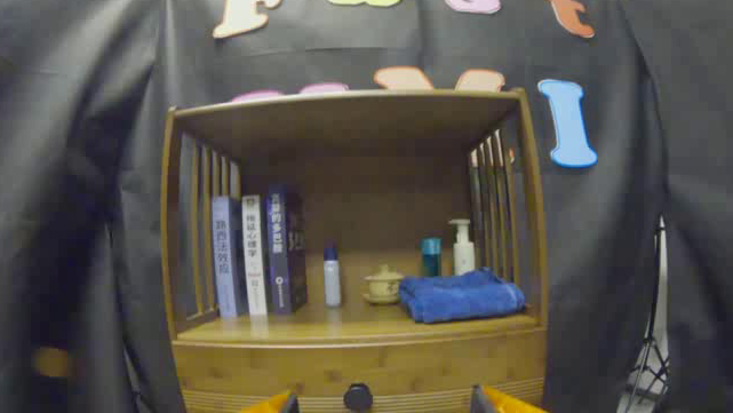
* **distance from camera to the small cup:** 716 mm
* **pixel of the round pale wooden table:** not in view
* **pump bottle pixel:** 462,248
